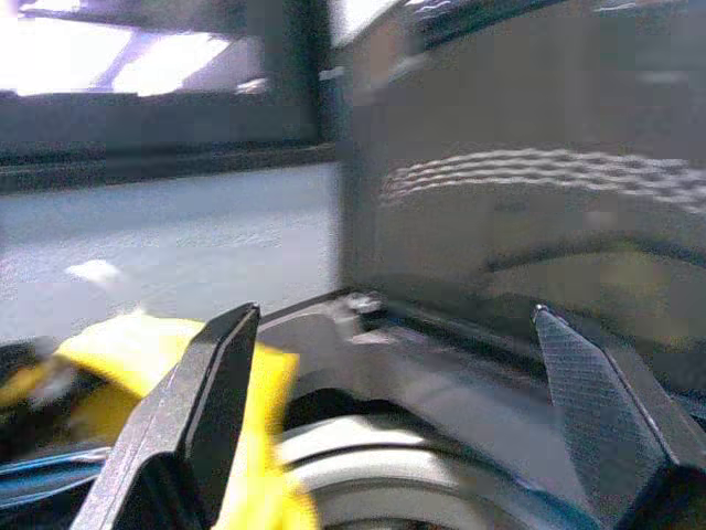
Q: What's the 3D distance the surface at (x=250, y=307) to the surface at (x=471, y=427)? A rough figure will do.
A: 325mm
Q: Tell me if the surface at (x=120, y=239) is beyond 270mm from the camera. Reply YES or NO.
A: YES
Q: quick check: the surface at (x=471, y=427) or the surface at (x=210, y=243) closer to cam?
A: The surface at (x=471, y=427)
